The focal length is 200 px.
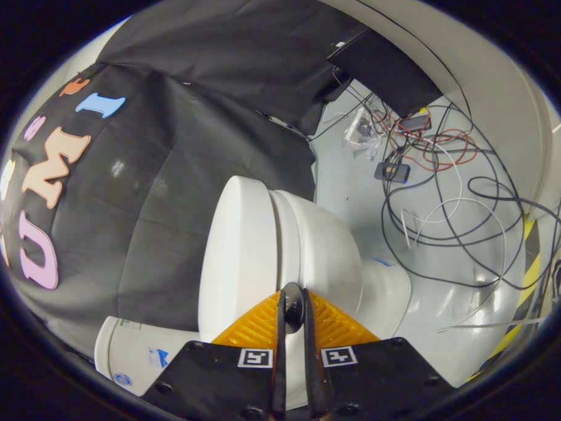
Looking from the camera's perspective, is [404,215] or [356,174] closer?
[404,215]

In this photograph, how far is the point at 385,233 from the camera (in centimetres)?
48.1

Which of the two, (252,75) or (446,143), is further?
(252,75)

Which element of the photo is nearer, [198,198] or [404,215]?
[404,215]

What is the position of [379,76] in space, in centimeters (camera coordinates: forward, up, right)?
(34.5, 39.4, 23.7)

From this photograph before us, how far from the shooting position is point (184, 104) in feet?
2.415

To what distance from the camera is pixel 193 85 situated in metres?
0.758

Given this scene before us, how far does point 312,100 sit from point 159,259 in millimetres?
1125

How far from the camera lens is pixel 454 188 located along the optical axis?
314 mm

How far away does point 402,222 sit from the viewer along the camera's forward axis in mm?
434

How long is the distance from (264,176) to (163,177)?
0.425 metres

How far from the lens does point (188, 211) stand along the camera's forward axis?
0.660m

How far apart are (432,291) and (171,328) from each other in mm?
767

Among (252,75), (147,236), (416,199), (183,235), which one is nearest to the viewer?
(416,199)

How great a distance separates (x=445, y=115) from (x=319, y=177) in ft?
2.051

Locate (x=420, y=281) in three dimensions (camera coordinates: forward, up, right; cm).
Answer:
(33.2, -17.7, 30.3)

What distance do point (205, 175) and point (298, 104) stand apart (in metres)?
0.672

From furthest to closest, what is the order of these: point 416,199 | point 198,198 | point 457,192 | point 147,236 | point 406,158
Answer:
point 198,198
point 147,236
point 406,158
point 416,199
point 457,192

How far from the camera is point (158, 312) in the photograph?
1.607 feet

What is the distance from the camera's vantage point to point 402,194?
1.507 ft

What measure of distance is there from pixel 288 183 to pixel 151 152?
620mm

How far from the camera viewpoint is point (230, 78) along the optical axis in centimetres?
78.5

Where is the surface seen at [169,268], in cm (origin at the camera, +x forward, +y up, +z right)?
(56.5, -21.6, -37.3)
